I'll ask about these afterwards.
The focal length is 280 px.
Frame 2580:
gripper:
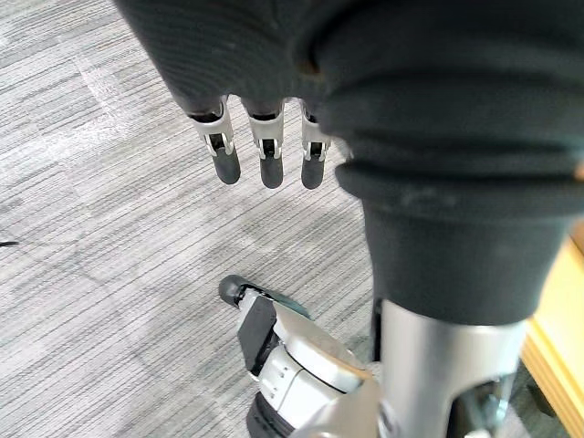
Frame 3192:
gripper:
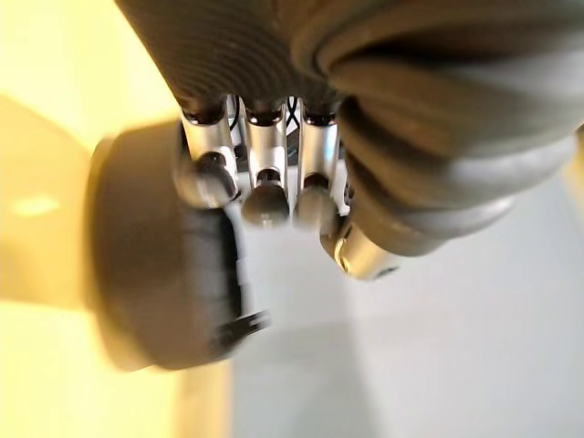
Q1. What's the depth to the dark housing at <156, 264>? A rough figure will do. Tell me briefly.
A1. Roughly 0.13 m from the viewpoint.

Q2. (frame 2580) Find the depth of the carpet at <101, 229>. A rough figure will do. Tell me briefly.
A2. 0.53 m, roughly.

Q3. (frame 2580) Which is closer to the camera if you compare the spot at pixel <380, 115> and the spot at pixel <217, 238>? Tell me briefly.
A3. Going with the spot at pixel <380, 115>.

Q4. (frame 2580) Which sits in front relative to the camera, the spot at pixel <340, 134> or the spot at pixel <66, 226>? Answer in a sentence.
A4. That's the spot at pixel <340, 134>.

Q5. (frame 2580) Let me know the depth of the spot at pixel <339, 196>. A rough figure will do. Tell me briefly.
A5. Roughly 0.61 m from the viewpoint.

